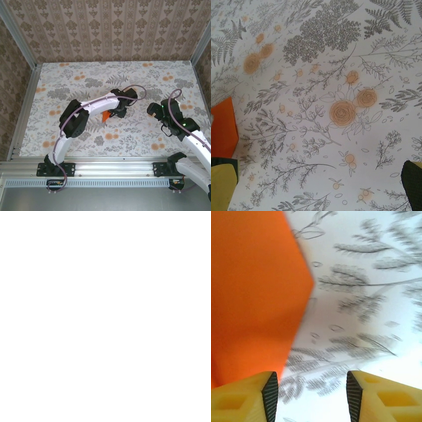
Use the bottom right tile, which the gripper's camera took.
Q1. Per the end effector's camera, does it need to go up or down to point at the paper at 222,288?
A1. Up

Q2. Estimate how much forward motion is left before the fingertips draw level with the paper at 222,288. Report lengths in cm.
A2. 4.0 cm

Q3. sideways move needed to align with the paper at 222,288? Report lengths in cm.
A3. 5.3 cm to the left

